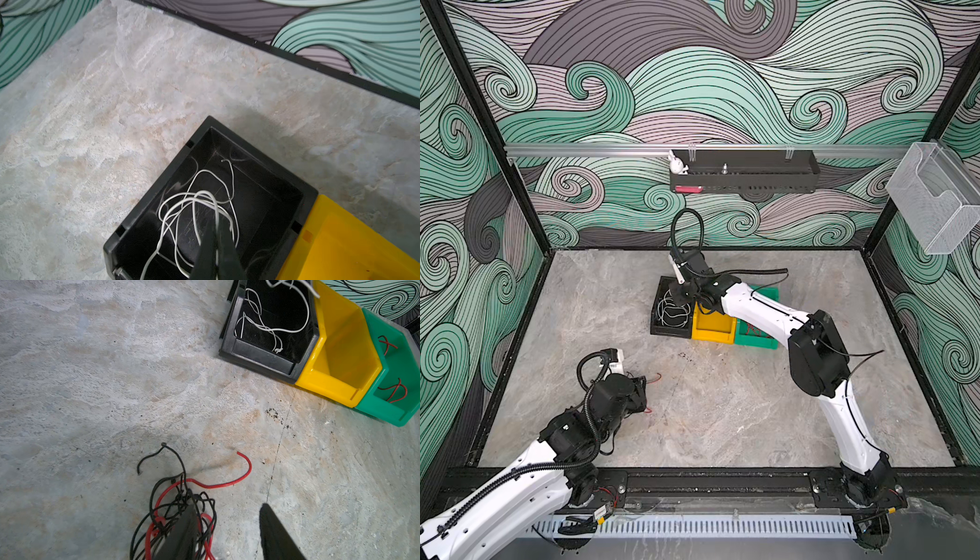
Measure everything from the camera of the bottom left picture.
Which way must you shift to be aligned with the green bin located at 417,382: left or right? right
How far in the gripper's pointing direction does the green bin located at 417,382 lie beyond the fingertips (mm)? 229 millimeters
